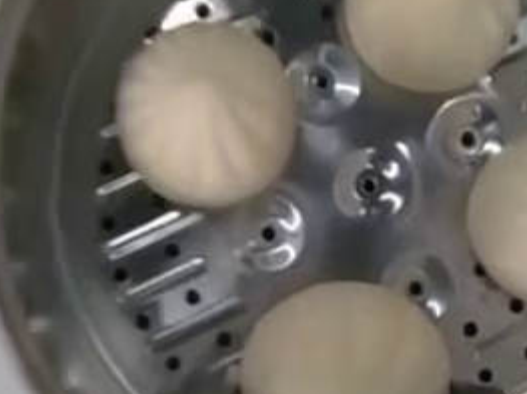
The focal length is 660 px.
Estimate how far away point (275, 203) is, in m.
0.30
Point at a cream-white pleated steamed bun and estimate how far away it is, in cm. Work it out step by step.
Pixel: (207, 97)
Edges: (207, 25), (207, 207)
Span in the image = 207 − 25 = 182 px
Real span ≈ 7.2 cm
Distance = focal length × real span / span in the image = 660 × 7.2 / 182 = 26.1 cm
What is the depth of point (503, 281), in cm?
28.6
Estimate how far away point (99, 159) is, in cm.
29.6
